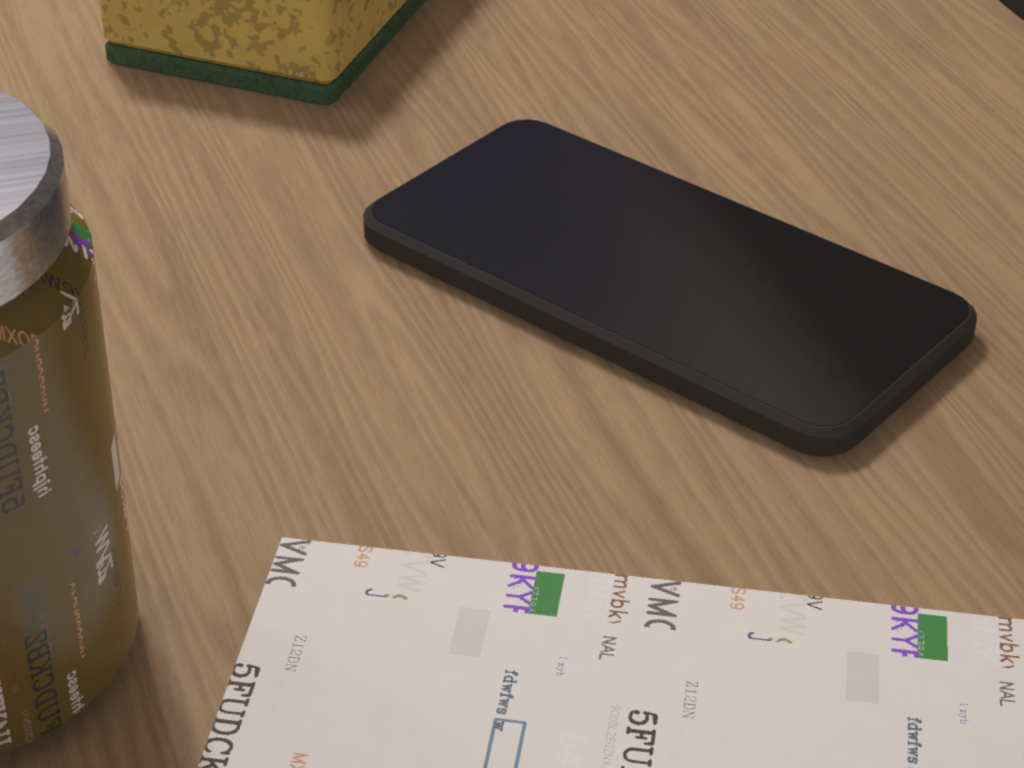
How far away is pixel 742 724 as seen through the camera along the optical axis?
1.284 feet

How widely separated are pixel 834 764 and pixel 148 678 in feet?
0.425

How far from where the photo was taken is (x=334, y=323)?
0.494 metres

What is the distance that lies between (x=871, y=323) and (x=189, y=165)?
0.609 feet

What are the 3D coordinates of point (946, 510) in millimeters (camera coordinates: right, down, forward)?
(91, 27, 442)

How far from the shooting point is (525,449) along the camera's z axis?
0.457 m

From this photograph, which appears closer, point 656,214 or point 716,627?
point 716,627

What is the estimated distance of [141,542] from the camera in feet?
1.413

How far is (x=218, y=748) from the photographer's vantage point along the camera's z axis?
38.5 centimetres

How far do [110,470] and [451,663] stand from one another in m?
0.077

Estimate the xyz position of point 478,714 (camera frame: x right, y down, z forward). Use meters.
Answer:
(-0.006, 0.062, 0.393)

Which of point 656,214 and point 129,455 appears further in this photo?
point 656,214

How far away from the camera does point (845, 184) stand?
547mm

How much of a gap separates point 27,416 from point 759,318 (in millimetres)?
197

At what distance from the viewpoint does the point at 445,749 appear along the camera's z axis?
385 millimetres

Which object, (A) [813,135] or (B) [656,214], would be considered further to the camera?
(A) [813,135]

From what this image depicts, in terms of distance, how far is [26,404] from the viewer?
0.341 metres

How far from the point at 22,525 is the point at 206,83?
25.8 centimetres

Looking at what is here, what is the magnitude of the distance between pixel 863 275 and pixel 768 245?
0.081ft

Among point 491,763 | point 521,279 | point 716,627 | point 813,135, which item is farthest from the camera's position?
point 813,135

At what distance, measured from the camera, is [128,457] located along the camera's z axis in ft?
1.486

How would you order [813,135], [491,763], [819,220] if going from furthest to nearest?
[813,135] > [819,220] > [491,763]

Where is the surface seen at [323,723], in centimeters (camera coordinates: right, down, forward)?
(-3.5, 6.3, 39.0)
